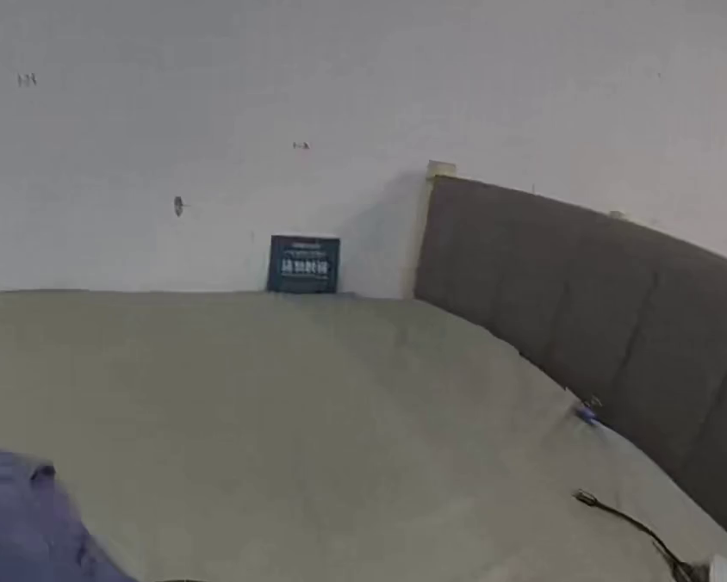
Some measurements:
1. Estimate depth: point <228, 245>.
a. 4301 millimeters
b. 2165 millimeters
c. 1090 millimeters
c.
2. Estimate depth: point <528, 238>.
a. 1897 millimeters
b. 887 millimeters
b.
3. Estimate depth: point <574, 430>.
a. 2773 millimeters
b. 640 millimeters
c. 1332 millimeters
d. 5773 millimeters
b.
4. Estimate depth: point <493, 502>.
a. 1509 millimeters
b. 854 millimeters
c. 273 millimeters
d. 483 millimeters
d.
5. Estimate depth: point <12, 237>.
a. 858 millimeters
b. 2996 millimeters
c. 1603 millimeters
a.
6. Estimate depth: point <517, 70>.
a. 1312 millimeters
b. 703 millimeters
a.
